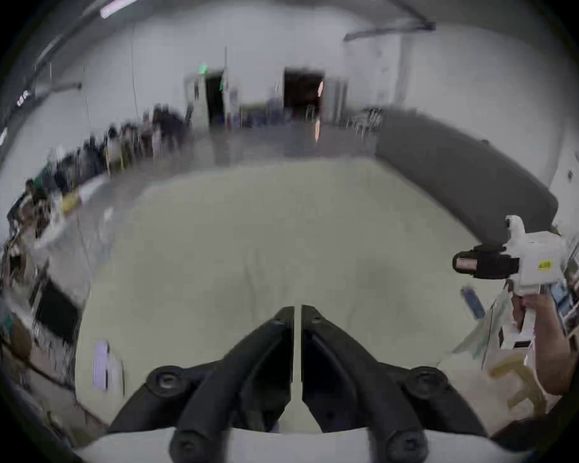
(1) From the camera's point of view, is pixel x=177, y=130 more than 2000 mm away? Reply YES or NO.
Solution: YES
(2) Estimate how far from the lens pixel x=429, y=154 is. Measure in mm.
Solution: 890 mm
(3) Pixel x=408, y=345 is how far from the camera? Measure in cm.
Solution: 37.1 cm
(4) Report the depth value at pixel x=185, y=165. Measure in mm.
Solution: 2929 mm
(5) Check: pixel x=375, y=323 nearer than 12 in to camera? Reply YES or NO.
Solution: NO
